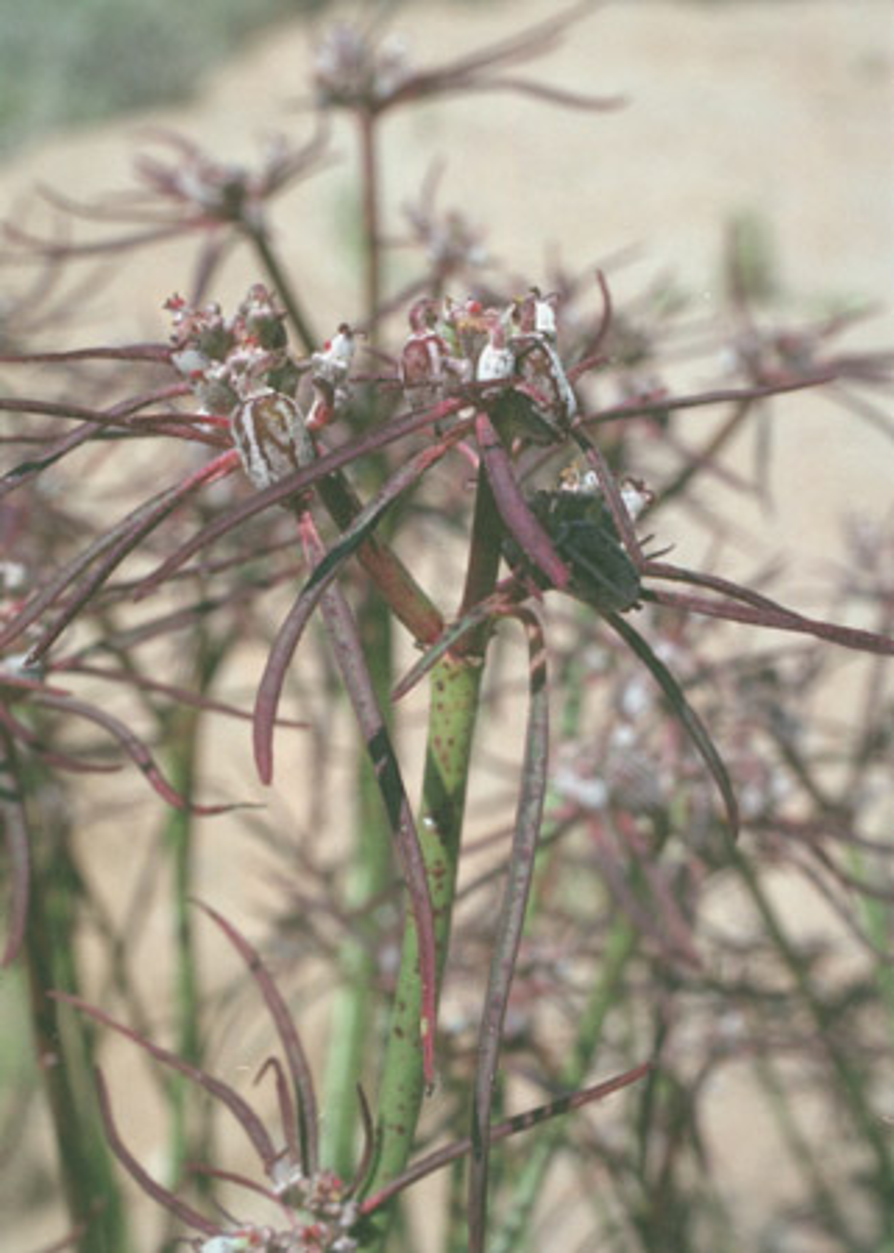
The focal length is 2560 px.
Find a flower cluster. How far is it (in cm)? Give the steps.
Location: (260, 377)
Edges: (179, 296), (310, 430)
Span in pixels = sqrt((310 - 179)^2 + (430 - 296)^2) = 187 px
Real span ≈ 1.5 cm
Distance = focal length * real span / span in pixels = 2560 * 1.5 / 187 = 20.5 cm
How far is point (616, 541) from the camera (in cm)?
19.9
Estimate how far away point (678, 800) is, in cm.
30.5
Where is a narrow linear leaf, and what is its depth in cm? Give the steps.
Location: (385, 786)
Edges: (307, 513), (430, 1081)
Span in pixels = sqrt((430 - 307)^2 + (1081 - 513)^2) = 581 px
Real span ≈ 4.4 cm
Distance = focal length * real span / span in pixels = 2560 * 4.4 / 581 = 19.4 cm
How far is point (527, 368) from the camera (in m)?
0.197
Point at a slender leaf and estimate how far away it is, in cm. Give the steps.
Location: (680, 711)
Edges: (619, 613), (736, 833)
Span in pixels = sqrt((736 - 619)^2 + (833 - 613)^2) = 249 px
Real span ≈ 1.9 cm
Distance = focal length * real span / span in pixels = 2560 * 1.9 / 249 = 19.5 cm
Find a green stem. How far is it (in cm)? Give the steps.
Location: (441, 867)
Edges: (374, 1246), (485, 483)
Span in pixels = sqrt((485 - 374)^2 + (1246 - 483)^2) = 771 px
Real span ≈ 6.3 cm
Distance = focal length * real span / span in pixels = 2560 * 6.3 / 771 = 20.9 cm
